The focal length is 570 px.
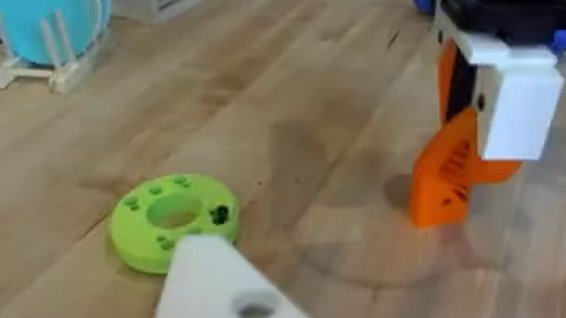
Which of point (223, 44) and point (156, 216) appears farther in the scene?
point (223, 44)

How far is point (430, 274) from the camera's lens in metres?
0.374

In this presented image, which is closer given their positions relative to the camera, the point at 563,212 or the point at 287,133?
the point at 563,212

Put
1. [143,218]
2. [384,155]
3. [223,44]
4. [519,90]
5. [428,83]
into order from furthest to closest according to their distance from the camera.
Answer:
[223,44], [428,83], [384,155], [143,218], [519,90]

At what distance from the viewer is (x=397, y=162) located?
1.566 ft

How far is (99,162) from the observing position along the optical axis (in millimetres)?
500

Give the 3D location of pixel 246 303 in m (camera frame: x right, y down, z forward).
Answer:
(-0.007, 0.028, 0.113)

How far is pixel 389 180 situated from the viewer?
0.456 metres

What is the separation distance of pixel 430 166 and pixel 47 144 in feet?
1.111

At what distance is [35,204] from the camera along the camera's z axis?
1.503 feet

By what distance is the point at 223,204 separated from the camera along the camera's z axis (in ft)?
1.357

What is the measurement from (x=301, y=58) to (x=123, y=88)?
192 millimetres

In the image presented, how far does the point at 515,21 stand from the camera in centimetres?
29.7

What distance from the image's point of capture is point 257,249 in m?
0.403

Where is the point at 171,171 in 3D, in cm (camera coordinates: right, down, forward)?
(-9.1, 1.0, 48.1)

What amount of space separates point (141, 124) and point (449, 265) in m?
0.310

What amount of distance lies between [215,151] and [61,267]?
0.520 feet

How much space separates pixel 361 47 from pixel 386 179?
9.65 inches

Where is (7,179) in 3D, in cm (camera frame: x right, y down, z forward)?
(-22.3, 1.7, 48.7)

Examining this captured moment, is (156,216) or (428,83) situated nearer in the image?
(156,216)

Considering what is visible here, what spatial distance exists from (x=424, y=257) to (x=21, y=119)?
39.9 centimetres

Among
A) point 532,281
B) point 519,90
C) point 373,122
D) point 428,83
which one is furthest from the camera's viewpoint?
point 428,83

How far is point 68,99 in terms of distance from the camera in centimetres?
58.8
